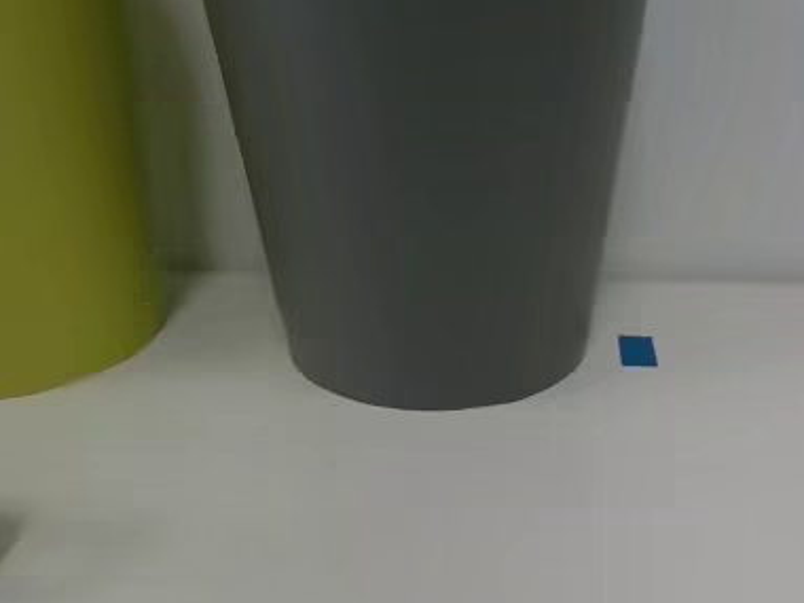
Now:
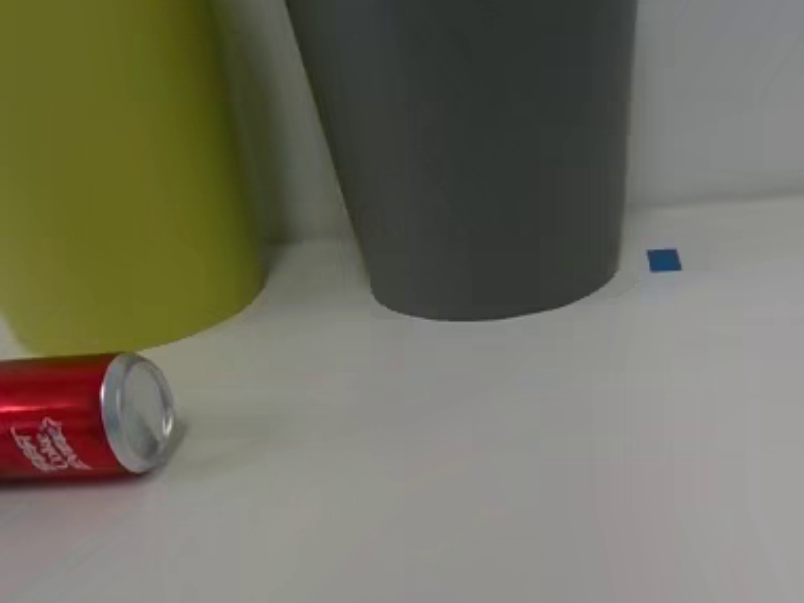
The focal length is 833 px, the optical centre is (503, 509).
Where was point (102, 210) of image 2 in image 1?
out of view
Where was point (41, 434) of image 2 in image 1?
out of view
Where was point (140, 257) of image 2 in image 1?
out of view
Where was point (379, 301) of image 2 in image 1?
[299, 365]
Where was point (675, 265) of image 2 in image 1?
[650, 358]
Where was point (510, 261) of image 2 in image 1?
[459, 343]
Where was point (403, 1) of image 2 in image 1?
[350, 18]
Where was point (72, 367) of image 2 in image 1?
out of view
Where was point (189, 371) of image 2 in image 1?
[47, 438]
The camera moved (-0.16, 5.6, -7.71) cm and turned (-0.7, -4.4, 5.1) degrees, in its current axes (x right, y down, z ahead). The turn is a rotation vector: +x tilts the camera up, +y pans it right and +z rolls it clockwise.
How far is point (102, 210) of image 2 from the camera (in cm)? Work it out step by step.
In image 1: out of view, so can't triangulate
Depth by eye ≈ 43.1 cm
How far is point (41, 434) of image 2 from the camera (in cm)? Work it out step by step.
In image 1: out of view, so can't triangulate
Depth by eye ≈ 33.5 cm
